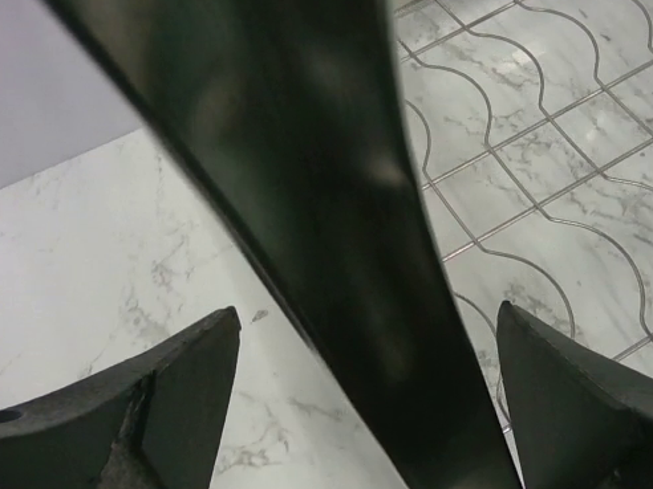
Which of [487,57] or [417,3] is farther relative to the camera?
[417,3]

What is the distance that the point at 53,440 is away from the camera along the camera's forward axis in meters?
0.067

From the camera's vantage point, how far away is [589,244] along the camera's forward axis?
296 mm

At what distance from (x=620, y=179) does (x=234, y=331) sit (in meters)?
0.271

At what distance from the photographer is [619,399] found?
7.7 centimetres

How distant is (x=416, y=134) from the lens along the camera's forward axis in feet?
1.140

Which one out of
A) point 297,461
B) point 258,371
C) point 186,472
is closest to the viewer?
point 186,472

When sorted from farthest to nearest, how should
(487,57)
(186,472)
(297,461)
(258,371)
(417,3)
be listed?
(417,3) > (487,57) > (258,371) > (297,461) > (186,472)

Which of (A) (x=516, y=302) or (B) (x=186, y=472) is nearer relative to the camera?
(B) (x=186, y=472)

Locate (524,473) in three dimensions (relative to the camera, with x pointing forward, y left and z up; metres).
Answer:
(0.117, -0.046, -0.054)

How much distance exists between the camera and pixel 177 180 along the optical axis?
0.367 metres

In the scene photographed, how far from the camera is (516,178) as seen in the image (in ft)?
1.056

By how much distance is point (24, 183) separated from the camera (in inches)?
15.33

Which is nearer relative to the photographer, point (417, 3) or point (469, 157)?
point (469, 157)

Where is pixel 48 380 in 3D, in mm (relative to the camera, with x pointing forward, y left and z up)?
(325, 167, -83)

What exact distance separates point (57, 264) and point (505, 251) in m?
0.289

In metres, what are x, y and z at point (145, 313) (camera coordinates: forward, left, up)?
(0.331, 0.112, -0.043)

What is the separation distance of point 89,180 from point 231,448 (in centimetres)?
21.4

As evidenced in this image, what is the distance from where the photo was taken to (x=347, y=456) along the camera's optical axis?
0.276 m

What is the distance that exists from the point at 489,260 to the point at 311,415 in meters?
0.137

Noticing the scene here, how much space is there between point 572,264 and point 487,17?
0.653 feet

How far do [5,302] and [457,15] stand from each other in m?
0.370

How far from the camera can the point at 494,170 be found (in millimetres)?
327
